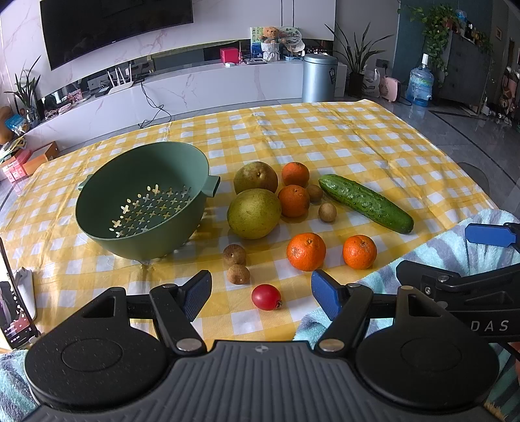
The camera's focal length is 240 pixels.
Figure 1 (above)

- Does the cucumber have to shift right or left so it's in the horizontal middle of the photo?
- Left
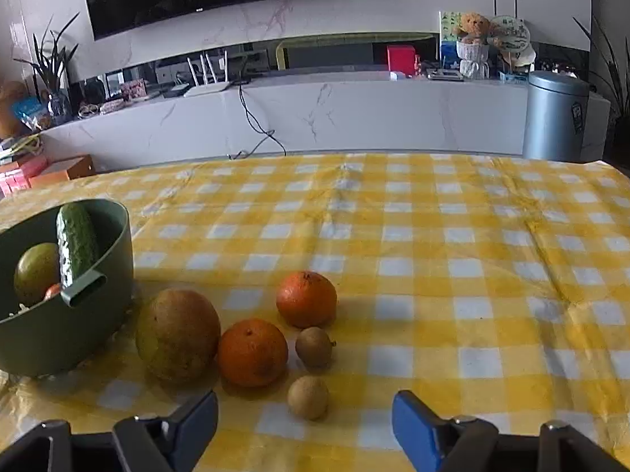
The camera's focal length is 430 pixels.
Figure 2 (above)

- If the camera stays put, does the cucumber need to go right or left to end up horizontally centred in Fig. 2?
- Right
